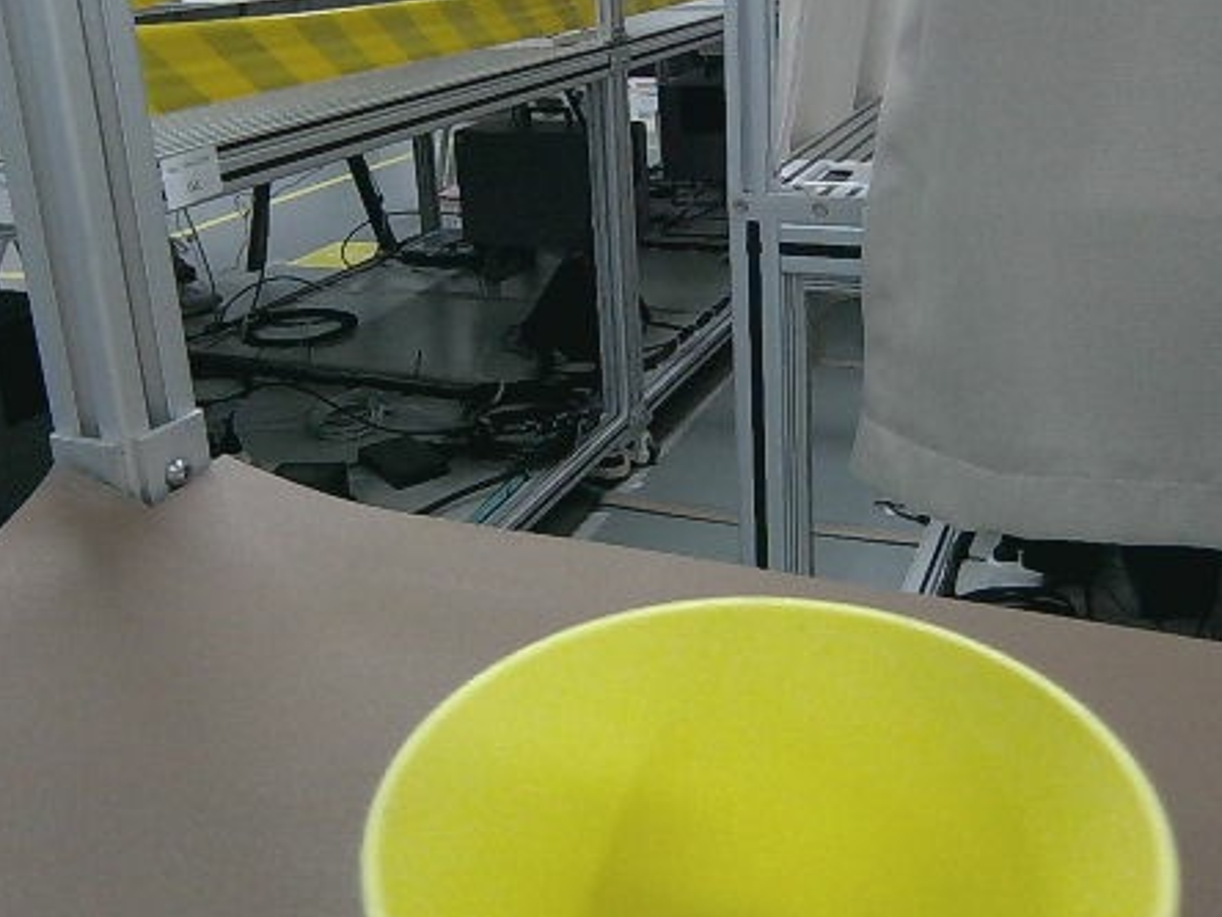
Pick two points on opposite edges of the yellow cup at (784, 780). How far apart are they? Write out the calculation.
Actual size ≈ 7.9 cm
Endpoints: (383, 780), (1146, 780)
Size in pixels = 1146 − 383 = 763 px
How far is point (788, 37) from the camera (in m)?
1.059
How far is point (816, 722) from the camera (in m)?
0.163
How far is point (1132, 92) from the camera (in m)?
0.803
